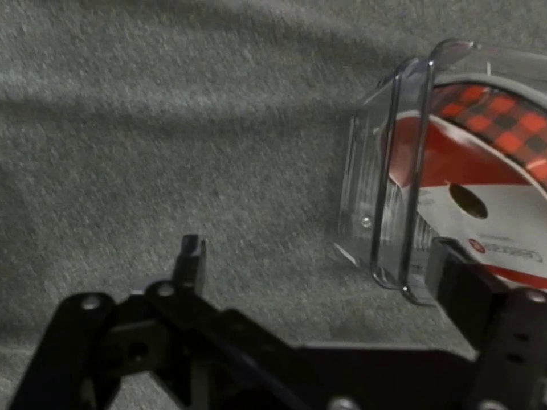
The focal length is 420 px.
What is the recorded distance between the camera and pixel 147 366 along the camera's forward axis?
11.2 cm

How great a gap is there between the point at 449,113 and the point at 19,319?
0.781 feet

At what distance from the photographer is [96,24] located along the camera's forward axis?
0.728 ft

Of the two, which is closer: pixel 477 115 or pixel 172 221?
pixel 477 115

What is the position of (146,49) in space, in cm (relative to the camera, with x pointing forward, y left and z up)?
(22.9, 7.1, 8.7)

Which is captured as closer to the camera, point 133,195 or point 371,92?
point 133,195

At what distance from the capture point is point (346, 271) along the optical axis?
0.874 ft

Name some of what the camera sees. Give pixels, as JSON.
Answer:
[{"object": "tray", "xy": [362, 227]}]

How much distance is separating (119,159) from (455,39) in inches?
8.50

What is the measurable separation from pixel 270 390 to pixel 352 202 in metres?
0.192

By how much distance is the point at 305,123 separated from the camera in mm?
253

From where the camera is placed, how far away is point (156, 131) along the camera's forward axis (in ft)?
0.765

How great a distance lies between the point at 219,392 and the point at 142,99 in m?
0.177

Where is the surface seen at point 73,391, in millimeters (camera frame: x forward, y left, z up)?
(76, 38, -35)

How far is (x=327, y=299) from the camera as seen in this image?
0.265 meters

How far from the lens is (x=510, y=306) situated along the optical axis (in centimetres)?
11.4

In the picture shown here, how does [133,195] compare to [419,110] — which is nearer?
[419,110]

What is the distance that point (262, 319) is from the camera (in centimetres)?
25.5
